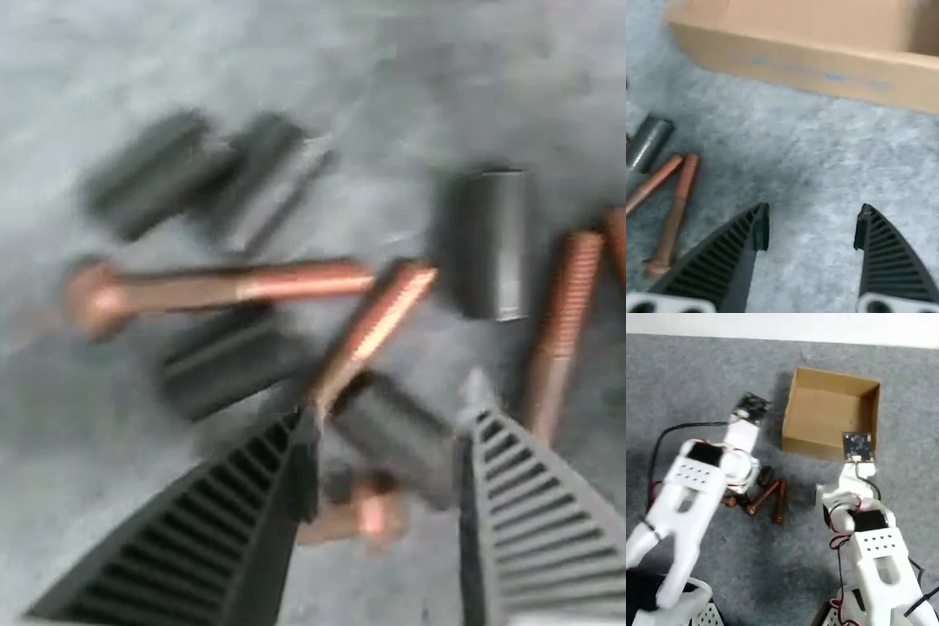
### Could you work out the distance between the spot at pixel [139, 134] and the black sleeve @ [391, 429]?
approximately 0.099 m

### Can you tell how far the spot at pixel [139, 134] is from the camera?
approximately 0.195 m

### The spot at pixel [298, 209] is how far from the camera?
approximately 0.189 m

